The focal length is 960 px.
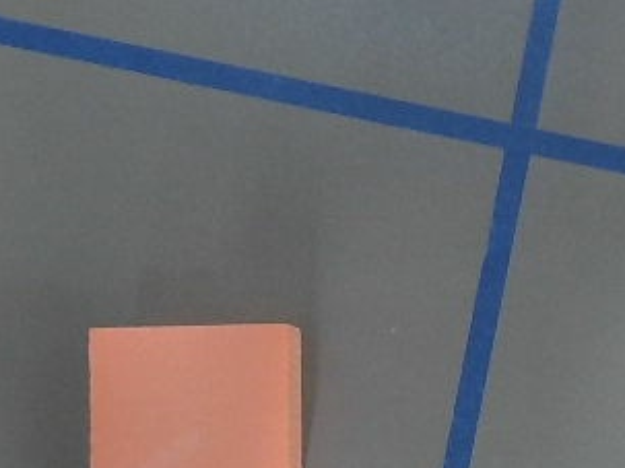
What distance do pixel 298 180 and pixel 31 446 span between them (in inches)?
5.55

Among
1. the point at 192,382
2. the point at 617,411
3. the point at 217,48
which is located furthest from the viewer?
the point at 217,48

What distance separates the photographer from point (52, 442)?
36.3 cm

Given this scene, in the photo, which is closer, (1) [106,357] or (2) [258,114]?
(1) [106,357]

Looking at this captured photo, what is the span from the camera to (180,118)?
37.5 centimetres

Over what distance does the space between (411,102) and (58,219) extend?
14.1cm

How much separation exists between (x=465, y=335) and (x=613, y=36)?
0.13 m

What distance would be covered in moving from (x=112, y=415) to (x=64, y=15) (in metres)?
0.16

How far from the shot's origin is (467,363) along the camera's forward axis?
35.9 centimetres

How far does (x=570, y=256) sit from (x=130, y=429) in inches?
6.90

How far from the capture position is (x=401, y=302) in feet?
1.19

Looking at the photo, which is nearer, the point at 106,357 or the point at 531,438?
the point at 106,357

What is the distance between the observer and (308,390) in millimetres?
360

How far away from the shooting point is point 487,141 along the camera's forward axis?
36.9 centimetres

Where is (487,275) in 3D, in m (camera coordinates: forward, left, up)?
(0.362, -0.067, -0.016)

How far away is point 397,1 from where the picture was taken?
37.7 cm

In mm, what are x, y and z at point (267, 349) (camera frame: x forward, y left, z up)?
(303, 14, -37)

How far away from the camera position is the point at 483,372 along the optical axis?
0.36 meters

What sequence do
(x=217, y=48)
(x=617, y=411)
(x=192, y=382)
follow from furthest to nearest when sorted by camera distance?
(x=217, y=48)
(x=617, y=411)
(x=192, y=382)

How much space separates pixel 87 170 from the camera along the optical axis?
0.37 m

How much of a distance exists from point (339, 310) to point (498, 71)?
4.37 inches

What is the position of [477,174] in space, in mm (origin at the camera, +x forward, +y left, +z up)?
(367, -63, 23)

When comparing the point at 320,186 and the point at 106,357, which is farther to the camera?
the point at 320,186
